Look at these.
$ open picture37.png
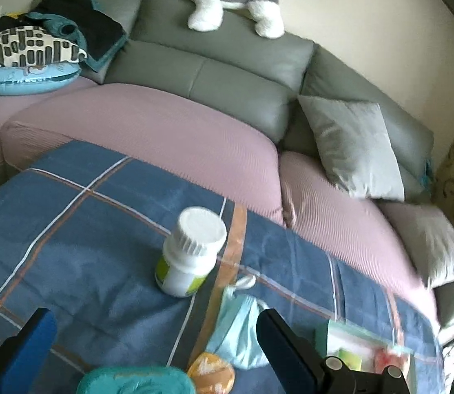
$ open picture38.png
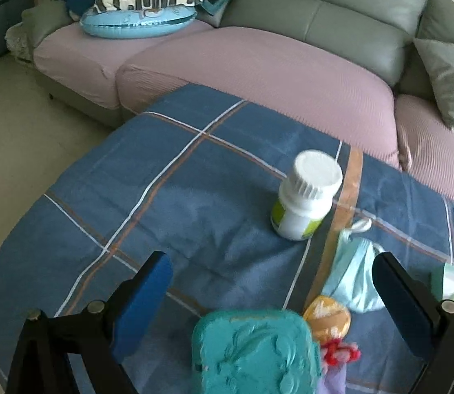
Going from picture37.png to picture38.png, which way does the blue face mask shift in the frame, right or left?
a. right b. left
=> a.
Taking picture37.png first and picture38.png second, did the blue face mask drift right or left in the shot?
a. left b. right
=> b.
